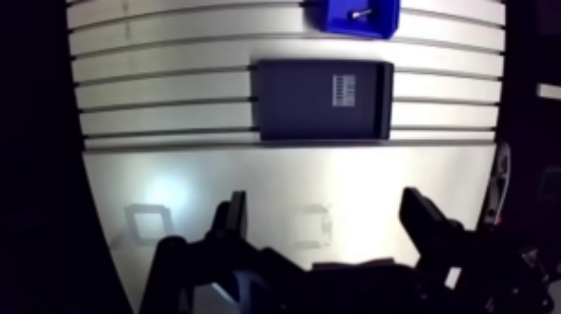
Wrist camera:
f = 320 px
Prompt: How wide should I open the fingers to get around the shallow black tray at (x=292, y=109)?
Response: Best guess: 131 mm.

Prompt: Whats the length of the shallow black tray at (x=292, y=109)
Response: Somewhere around 226 mm.

